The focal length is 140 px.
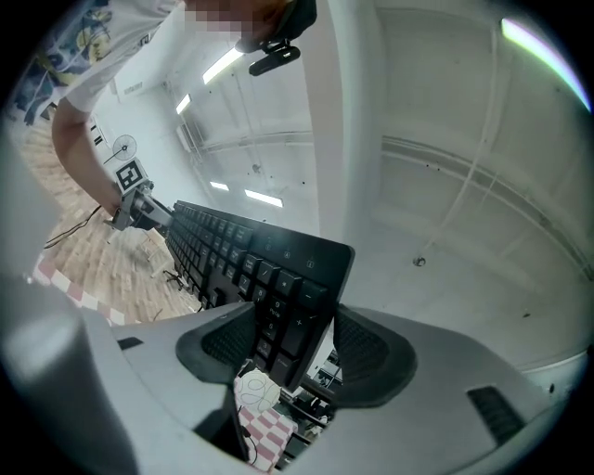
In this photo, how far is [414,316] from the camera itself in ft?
11.090

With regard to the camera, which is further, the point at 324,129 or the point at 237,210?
the point at 237,210

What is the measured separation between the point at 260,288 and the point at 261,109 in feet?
10.520

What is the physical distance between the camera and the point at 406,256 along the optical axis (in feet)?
8.063

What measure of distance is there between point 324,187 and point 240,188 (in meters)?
4.440

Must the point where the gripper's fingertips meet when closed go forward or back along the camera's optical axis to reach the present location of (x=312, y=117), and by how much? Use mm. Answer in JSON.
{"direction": "forward", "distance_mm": 611}

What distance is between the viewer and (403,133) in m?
1.226

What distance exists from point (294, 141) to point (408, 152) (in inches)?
73.74

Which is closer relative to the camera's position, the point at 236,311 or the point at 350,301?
the point at 236,311

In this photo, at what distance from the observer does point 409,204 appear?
1.872 meters

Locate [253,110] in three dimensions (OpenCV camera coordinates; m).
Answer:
(-0.848, -2.471, 2.174)

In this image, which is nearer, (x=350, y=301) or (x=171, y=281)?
(x=171, y=281)

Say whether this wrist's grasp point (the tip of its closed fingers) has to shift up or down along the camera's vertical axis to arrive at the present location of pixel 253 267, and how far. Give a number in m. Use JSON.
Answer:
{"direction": "up", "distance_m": 0.028}

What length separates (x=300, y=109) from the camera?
1.799m

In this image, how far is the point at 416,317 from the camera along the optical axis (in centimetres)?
333.6

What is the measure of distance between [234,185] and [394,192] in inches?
194.78

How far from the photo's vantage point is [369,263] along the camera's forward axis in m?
3.203

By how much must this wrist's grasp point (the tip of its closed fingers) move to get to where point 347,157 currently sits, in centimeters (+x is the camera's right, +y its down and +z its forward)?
(36.3, -60.2, 77.2)

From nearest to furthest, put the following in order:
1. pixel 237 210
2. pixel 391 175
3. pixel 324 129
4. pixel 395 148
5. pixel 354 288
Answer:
1. pixel 324 129
2. pixel 395 148
3. pixel 391 175
4. pixel 354 288
5. pixel 237 210

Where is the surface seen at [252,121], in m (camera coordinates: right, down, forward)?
(-0.912, -2.387, 2.379)

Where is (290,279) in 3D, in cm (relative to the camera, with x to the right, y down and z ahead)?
(-0.5, 3.0, 9.3)

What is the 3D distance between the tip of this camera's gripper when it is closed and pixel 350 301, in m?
5.616

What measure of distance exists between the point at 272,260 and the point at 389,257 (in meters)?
3.364

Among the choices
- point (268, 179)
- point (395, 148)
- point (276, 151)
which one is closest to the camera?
point (395, 148)

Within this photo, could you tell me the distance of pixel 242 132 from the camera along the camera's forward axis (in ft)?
9.069

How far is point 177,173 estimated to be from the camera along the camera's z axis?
400.1cm

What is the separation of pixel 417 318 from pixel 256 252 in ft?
18.803
